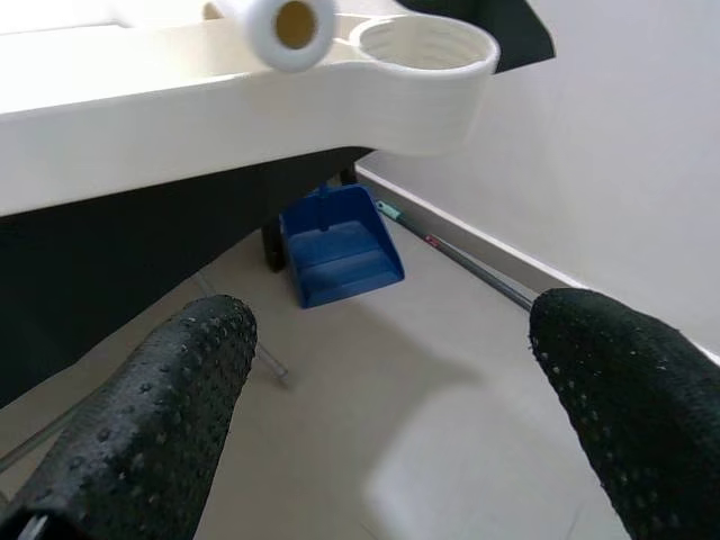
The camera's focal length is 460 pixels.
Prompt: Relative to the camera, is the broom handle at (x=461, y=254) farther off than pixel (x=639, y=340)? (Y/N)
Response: Y

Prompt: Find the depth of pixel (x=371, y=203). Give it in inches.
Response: Around 41.4 in.

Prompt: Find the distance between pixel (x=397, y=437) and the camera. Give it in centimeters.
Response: Around 83.6 cm.

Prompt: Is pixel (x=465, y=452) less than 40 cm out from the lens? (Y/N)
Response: N

